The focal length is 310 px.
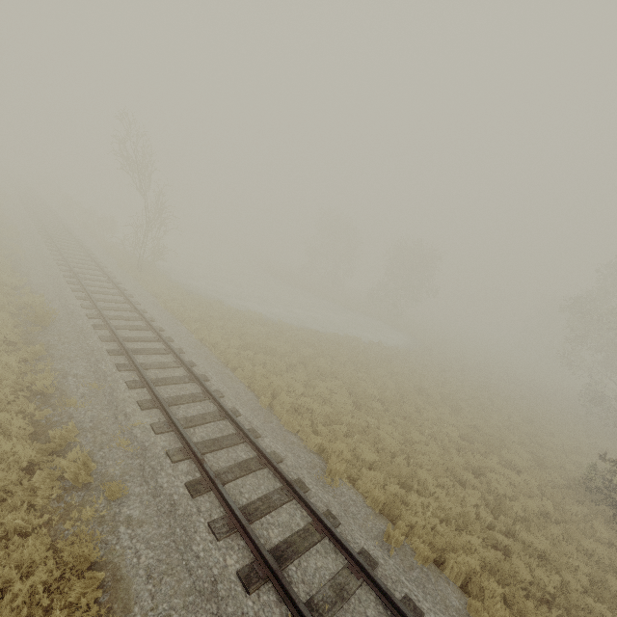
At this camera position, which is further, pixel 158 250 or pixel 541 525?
pixel 158 250

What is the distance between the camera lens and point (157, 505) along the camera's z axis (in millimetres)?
5867

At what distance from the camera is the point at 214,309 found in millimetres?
19156

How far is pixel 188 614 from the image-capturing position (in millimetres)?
4488

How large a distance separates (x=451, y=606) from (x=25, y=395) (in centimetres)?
1067

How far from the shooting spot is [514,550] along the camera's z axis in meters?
8.27

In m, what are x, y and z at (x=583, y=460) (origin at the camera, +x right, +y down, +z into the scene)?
(14.43, 7.96, 16.17)

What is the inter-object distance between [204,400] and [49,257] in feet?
47.2

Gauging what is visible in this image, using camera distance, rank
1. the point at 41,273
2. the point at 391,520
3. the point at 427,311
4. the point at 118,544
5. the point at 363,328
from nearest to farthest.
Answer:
1. the point at 118,544
2. the point at 391,520
3. the point at 41,273
4. the point at 363,328
5. the point at 427,311

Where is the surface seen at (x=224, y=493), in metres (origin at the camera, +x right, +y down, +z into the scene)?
(-1.69, 3.70, 6.19)

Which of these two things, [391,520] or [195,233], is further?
[195,233]

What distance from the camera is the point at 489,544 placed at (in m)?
8.11

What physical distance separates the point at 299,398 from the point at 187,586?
7.90m

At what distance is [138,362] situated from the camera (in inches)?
396

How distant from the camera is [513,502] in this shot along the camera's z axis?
1002 centimetres

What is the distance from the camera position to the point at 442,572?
22.5 feet

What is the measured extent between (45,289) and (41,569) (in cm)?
1243

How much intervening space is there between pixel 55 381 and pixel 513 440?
63.1 feet

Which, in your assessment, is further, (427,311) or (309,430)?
(427,311)

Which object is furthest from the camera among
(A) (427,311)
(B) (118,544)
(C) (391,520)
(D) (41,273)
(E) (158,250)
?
(A) (427,311)

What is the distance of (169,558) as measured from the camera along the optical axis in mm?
5090
